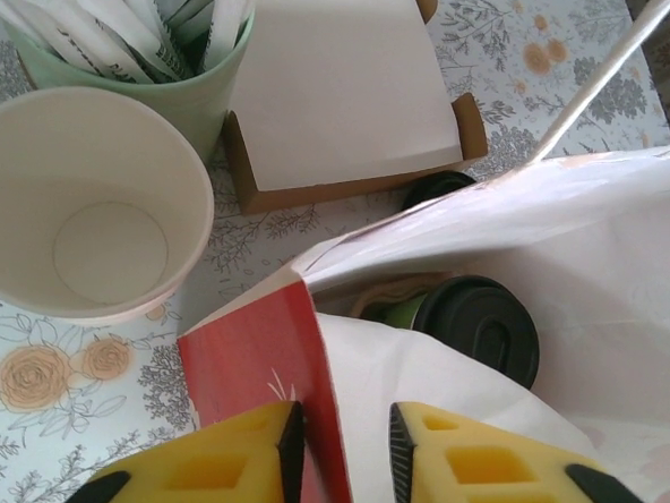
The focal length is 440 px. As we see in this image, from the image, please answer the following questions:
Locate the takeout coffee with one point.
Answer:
[475, 327]

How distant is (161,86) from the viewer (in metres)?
0.182

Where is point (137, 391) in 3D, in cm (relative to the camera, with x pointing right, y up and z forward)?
(-13.2, -9.4, 29.3)

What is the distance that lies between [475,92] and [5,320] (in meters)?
0.457

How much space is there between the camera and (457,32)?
0.475 metres

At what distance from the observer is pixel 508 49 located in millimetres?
501

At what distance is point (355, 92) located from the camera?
13.99 inches

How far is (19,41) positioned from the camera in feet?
0.561

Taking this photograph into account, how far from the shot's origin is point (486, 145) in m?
0.376

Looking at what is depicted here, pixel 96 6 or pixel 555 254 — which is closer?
pixel 96 6

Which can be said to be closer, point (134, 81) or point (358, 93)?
point (134, 81)

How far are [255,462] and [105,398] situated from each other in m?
0.267

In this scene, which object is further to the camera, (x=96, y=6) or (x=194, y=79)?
(x=194, y=79)

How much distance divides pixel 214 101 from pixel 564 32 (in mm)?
514

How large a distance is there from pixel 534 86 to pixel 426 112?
0.716ft

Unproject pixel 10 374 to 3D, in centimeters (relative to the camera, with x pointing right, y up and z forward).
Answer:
(-20.0, -7.6, 26.9)

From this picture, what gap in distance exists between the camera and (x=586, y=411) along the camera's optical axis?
0.248m

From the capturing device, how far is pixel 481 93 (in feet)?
1.542
